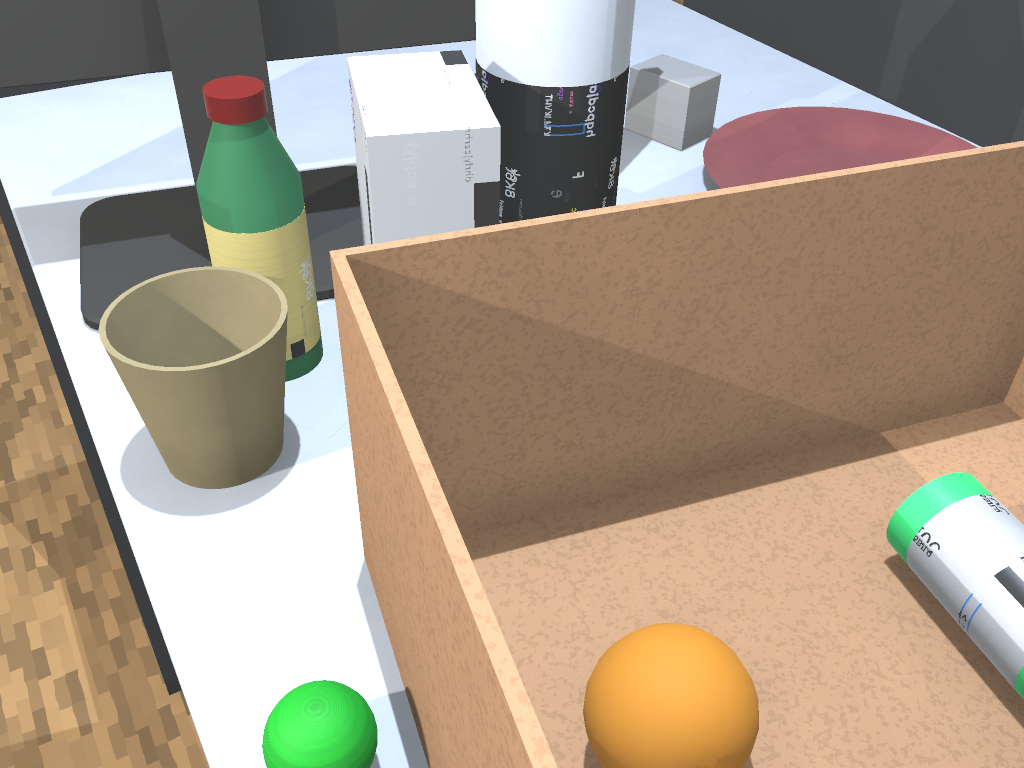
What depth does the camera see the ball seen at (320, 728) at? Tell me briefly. The camera is 348 mm from the ball seen at (320, 728).
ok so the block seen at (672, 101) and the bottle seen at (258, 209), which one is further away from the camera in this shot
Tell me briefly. The block, it's more distant.
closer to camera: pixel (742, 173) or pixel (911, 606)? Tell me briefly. Should be pixel (911, 606).
